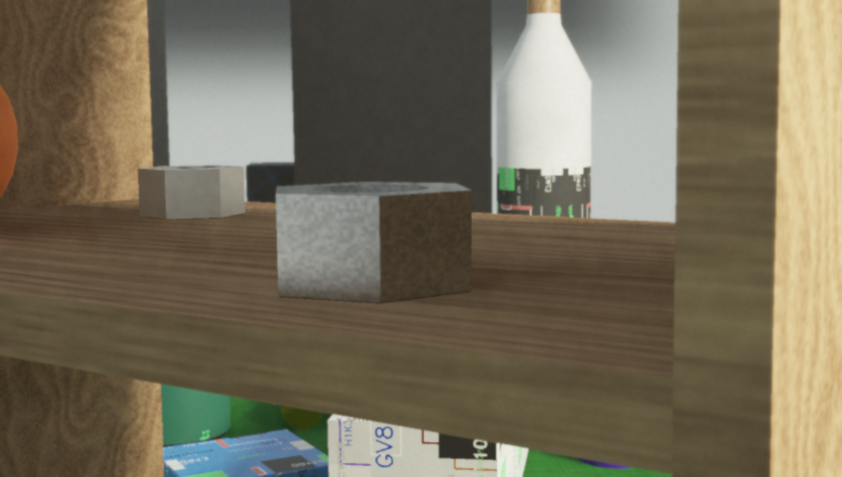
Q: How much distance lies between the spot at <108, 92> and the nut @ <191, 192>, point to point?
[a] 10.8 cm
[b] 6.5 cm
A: [a] 10.8 cm
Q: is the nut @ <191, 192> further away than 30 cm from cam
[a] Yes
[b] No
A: [a] Yes
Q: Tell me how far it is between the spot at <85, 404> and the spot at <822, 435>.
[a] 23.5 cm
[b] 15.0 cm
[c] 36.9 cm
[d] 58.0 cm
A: [c] 36.9 cm
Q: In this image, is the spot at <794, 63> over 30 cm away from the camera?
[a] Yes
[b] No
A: [b] No
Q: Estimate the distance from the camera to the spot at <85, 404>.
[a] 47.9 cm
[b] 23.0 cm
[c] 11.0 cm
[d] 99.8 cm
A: [a] 47.9 cm
